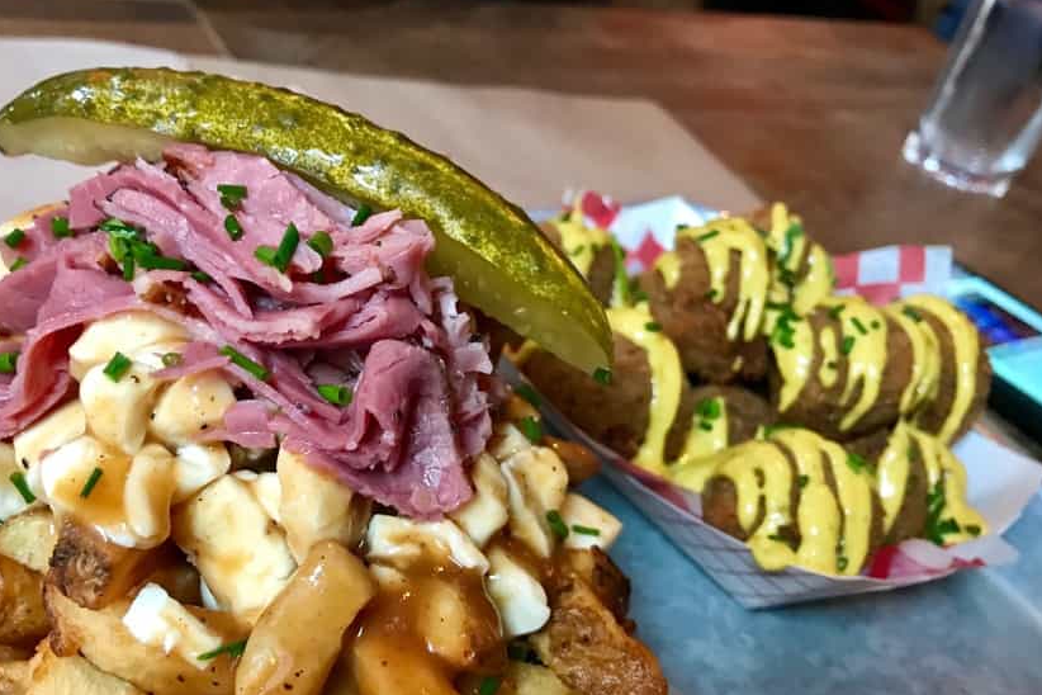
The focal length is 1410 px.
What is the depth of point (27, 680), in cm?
24.9
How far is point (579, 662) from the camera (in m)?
0.262
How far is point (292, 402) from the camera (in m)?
0.261
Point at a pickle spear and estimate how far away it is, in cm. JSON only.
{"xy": [334, 165], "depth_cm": 27.7}
